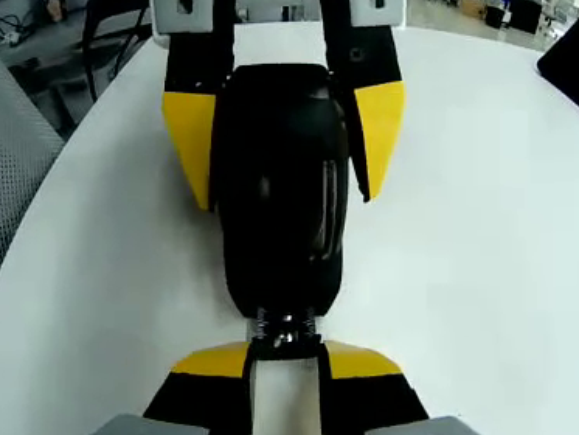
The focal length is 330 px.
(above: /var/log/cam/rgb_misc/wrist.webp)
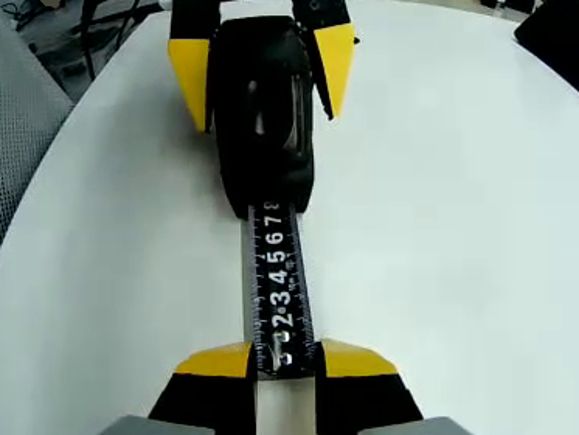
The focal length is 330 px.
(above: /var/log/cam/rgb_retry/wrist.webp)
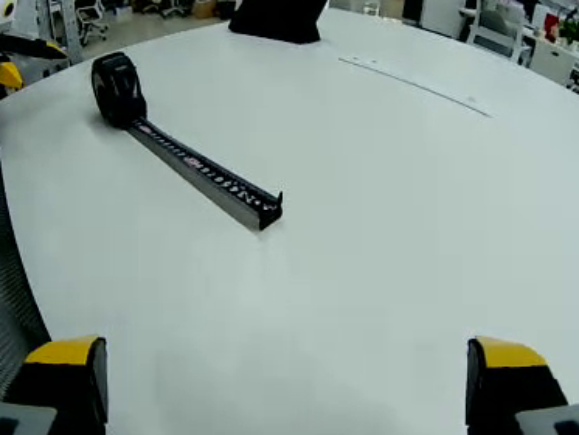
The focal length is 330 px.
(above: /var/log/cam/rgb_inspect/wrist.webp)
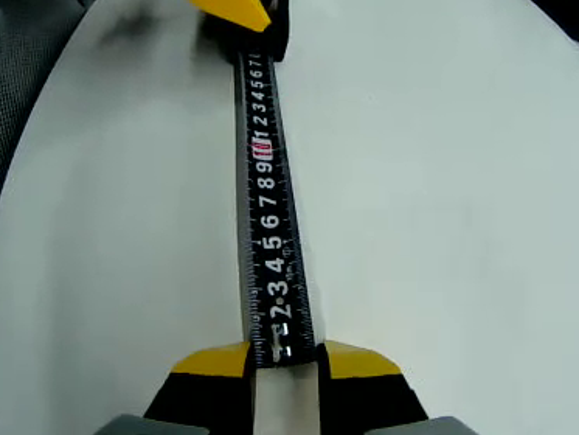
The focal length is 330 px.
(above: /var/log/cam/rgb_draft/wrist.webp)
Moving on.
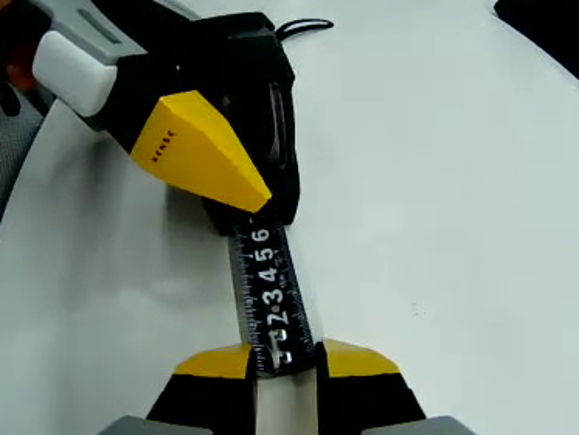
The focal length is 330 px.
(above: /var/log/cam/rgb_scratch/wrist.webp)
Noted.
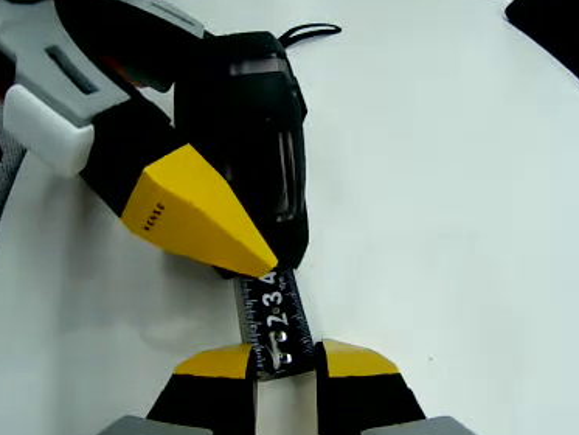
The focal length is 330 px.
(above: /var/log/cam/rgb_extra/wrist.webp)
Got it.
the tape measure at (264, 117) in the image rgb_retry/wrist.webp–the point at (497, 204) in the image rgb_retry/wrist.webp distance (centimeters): 15.0
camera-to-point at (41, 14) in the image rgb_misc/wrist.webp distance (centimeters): 85.2
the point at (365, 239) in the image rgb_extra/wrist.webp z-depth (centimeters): 16.1
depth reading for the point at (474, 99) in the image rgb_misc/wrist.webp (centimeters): 27.4
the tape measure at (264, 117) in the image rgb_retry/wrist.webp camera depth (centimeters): 13.2
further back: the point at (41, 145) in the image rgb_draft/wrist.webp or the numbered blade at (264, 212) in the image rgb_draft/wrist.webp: point at (41, 145) in the image rgb_draft/wrist.webp
